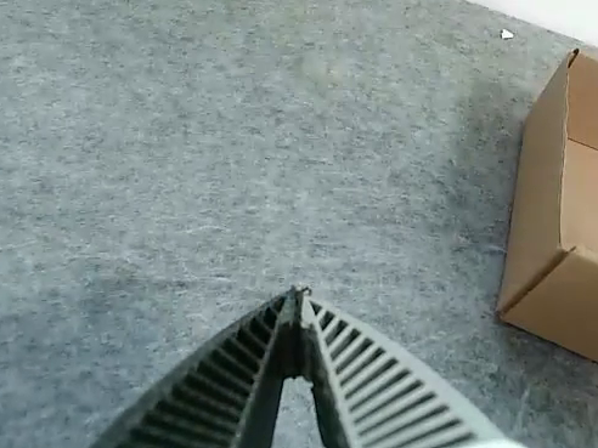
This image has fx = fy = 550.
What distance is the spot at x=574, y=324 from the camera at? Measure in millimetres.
Approximately 212 millimetres.

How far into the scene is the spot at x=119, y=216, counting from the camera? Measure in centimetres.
Approximately 22.6 centimetres.

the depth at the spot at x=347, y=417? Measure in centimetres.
Approximately 9.1 centimetres.

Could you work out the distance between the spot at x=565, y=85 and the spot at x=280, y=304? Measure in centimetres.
Approximately 21.0 centimetres.

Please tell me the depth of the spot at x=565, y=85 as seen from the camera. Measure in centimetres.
Approximately 26.3 centimetres.

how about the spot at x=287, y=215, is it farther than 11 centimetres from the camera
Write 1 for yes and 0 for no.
1

